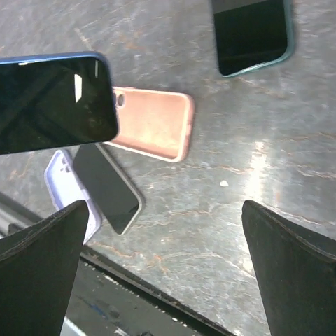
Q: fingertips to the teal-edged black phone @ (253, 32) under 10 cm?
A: no
